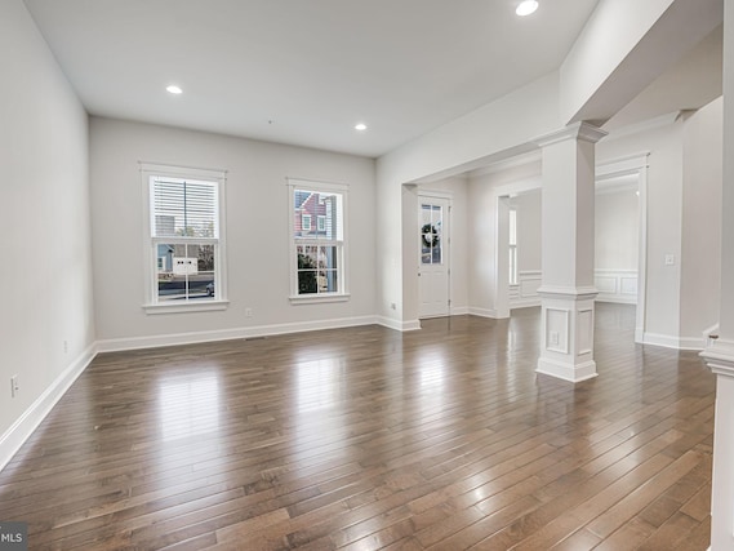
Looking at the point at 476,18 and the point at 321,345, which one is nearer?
the point at 476,18

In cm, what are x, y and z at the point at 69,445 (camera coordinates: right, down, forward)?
(-193, 110, 220)

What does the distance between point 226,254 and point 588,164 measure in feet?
14.8

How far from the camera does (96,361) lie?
13.0 ft

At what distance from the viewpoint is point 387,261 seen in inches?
243

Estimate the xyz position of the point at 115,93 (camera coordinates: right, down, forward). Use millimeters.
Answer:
(-2723, -1965, 3689)

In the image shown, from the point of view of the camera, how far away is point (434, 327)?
20.3ft

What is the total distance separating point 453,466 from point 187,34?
3.63 m

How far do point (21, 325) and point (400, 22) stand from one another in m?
3.45

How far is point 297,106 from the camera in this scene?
4121 millimetres

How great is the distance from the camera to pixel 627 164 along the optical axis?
5.10m

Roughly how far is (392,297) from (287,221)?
2172 millimetres

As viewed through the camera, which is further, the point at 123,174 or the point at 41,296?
the point at 123,174

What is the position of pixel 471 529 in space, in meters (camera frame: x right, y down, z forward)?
(0.44, 1.09, 1.54)

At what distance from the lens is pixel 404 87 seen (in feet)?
12.3

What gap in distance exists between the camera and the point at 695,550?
4.82 ft

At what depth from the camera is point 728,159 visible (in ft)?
4.28

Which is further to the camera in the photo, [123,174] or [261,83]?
[123,174]

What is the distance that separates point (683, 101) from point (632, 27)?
278cm

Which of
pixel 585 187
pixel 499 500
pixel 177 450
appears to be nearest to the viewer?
pixel 499 500

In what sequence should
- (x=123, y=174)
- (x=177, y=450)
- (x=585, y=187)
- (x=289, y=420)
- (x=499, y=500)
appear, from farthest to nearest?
(x=123, y=174)
(x=585, y=187)
(x=289, y=420)
(x=177, y=450)
(x=499, y=500)

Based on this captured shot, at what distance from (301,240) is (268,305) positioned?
1165 millimetres

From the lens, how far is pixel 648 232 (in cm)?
493
